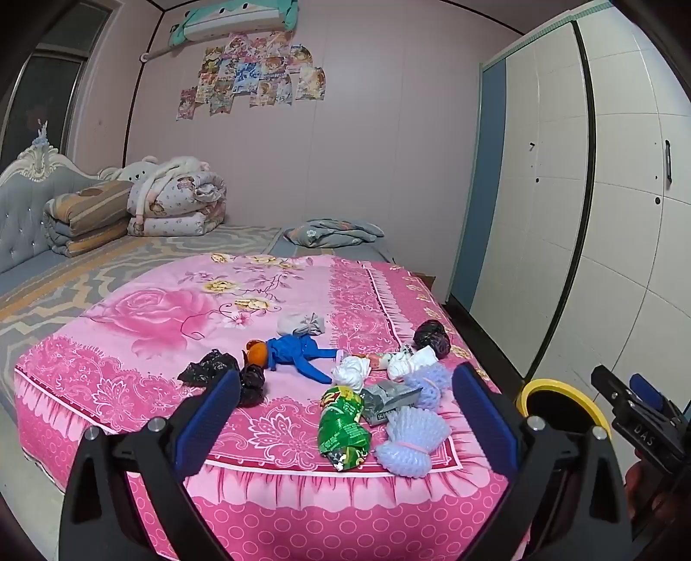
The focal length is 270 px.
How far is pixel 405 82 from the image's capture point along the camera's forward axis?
4.754ft

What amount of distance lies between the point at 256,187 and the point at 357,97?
0.99 m

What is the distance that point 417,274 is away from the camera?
1.78 meters

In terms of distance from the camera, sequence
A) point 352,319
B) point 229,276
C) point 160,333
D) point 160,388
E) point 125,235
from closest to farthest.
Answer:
point 160,388
point 160,333
point 352,319
point 229,276
point 125,235

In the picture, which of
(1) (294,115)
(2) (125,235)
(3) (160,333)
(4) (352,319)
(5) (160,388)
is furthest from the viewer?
(1) (294,115)

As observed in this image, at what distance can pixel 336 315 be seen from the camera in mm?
579

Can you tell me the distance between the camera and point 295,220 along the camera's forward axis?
1.87 metres

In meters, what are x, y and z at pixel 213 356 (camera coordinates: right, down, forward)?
(-0.194, 0.093, 0.349)

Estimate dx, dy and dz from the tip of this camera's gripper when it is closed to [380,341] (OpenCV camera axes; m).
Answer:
(0.068, 0.058, 0.376)

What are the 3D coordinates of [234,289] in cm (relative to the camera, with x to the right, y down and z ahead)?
(-29.1, -1.1, 65.1)

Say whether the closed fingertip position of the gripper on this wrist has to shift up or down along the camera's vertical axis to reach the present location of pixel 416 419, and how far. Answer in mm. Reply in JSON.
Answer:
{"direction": "down", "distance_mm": 95}

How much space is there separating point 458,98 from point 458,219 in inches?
38.73

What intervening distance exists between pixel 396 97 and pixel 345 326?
1797 mm

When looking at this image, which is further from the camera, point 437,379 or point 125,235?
point 125,235

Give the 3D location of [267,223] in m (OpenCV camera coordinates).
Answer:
(-0.579, -0.525, 1.875)

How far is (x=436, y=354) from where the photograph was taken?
454 millimetres

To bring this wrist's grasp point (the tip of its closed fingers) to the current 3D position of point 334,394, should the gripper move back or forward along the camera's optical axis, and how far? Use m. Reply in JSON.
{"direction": "forward", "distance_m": 0.157}

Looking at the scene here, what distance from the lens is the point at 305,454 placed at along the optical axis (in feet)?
0.79

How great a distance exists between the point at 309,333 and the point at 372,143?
64.39 inches

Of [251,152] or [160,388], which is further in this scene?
[251,152]

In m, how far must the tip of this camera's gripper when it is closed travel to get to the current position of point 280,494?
0.18

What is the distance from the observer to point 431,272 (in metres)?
2.01

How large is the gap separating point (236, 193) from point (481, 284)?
1859 millimetres

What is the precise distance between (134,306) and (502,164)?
1.88 metres

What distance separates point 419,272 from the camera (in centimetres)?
200.4

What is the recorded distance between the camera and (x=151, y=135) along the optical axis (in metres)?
1.51

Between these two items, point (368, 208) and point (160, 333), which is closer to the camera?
point (160, 333)
